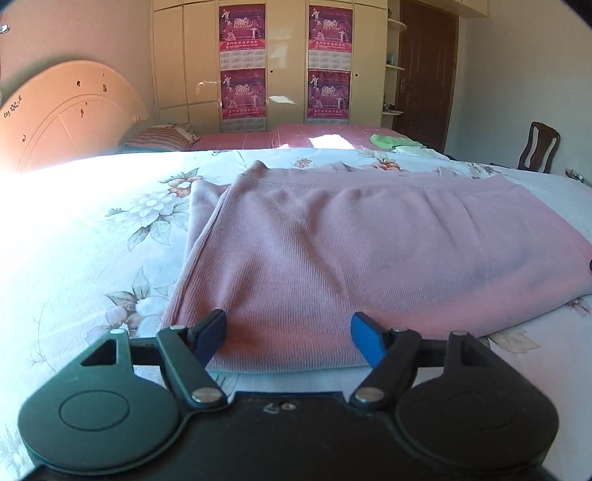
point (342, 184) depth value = 31.0 cm.
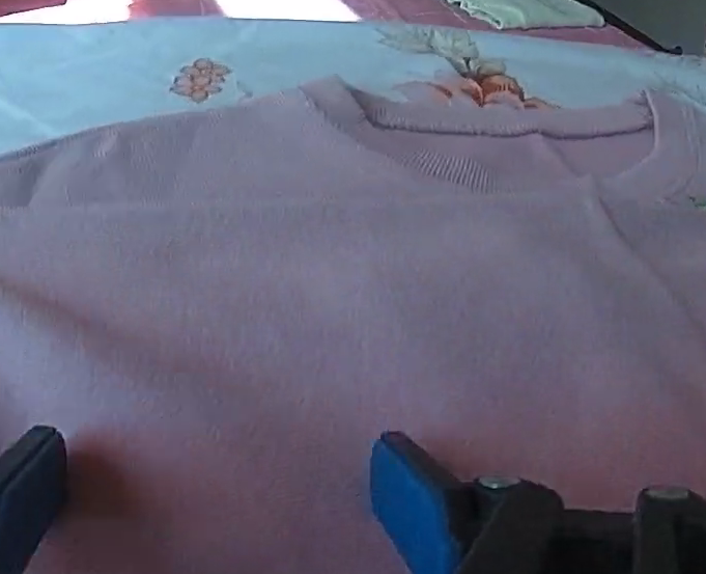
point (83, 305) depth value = 18.6 cm.
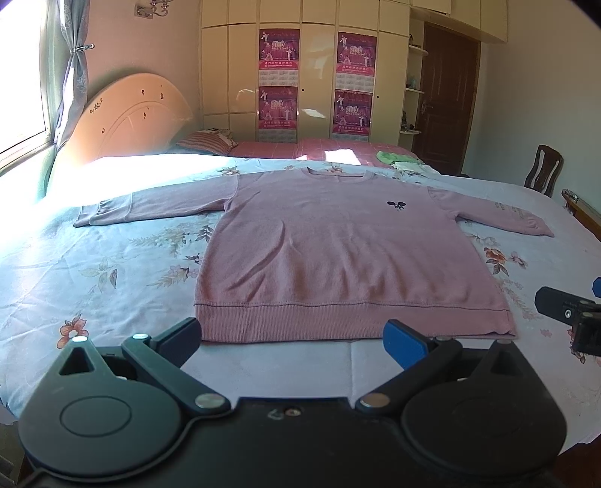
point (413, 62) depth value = 239.2 cm.
